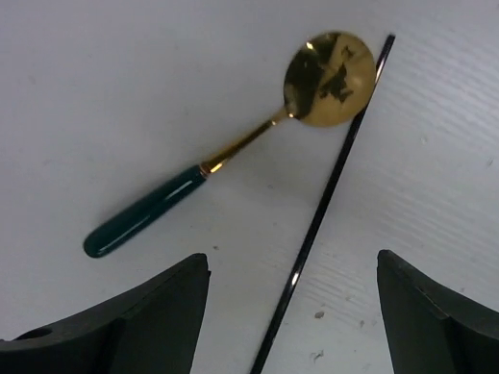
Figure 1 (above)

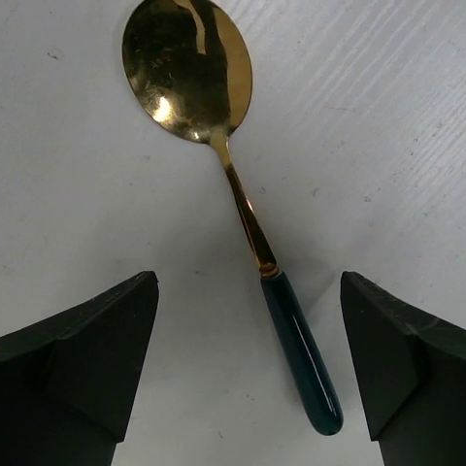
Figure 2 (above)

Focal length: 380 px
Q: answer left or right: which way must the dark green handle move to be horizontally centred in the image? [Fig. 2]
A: left
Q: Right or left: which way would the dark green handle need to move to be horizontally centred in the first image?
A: right
